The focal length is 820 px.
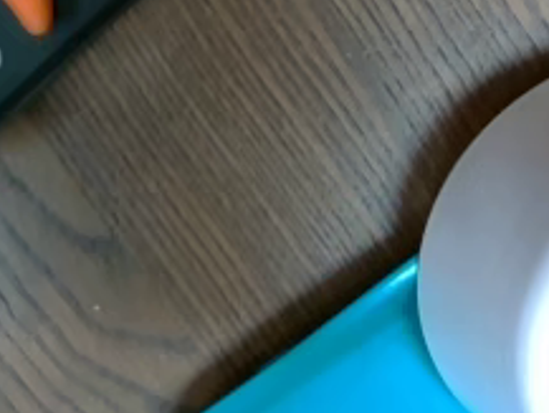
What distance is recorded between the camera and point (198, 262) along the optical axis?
243mm

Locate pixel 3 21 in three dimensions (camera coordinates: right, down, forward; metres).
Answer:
(-0.077, -0.052, 0.223)

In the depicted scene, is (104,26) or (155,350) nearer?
(104,26)

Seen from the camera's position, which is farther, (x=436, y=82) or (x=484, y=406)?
(x=436, y=82)

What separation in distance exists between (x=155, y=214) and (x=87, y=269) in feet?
0.088

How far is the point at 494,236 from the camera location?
0.199m

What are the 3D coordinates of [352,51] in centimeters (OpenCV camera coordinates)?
(2.1, -4.3, 23.4)

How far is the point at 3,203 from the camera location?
0.777ft

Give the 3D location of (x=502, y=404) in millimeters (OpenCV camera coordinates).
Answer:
(52, 46, 203)

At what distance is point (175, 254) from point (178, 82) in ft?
0.166

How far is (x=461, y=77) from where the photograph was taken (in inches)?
9.31

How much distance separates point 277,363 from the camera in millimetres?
234

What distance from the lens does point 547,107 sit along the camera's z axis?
211mm

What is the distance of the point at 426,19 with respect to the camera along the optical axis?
233 millimetres

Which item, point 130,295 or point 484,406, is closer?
point 484,406

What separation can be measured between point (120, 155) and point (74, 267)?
0.036m

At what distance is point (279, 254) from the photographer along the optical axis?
0.800ft

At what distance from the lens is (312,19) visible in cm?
23.1

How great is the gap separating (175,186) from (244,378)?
6.2 centimetres

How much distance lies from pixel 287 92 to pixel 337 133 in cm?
1.8

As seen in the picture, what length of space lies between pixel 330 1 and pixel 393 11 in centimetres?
1.8
